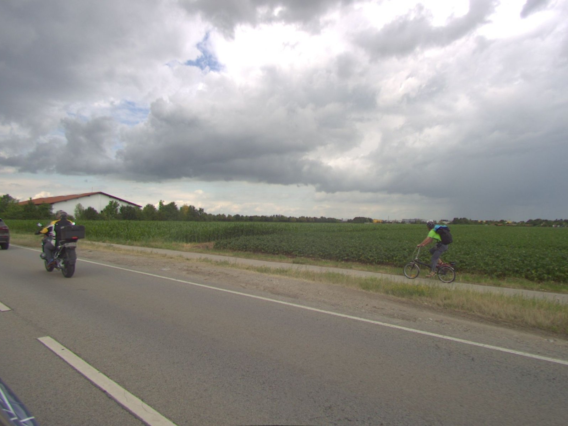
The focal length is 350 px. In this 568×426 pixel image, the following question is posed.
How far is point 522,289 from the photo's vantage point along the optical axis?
9586 mm

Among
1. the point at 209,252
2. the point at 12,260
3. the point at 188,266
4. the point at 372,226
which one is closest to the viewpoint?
the point at 188,266

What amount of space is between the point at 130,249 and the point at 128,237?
1121 cm

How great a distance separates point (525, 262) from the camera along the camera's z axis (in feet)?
36.3

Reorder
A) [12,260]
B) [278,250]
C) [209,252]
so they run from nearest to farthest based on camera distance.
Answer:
[12,260] → [278,250] → [209,252]

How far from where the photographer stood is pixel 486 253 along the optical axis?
1311cm

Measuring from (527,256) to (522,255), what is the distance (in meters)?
0.36

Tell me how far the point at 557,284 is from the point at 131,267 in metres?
12.7

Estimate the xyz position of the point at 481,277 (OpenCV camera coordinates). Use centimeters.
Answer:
(602, 191, 1089)

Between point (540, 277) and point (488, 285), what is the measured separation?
1814 mm

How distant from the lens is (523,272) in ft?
35.5

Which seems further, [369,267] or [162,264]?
[369,267]

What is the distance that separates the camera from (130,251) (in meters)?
16.6

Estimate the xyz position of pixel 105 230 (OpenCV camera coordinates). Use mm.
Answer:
(-14966, 1389, 29568)

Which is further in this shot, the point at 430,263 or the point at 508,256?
the point at 508,256

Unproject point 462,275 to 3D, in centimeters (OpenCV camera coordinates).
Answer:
(505, 173, 1014)

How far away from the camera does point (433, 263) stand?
10642mm

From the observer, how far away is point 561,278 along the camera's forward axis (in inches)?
416

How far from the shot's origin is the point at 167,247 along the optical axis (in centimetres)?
2217

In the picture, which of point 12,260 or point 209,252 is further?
point 209,252

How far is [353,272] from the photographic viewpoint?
40.4 feet

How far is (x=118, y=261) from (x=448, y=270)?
11.4 metres

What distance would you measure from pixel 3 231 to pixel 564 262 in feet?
71.7
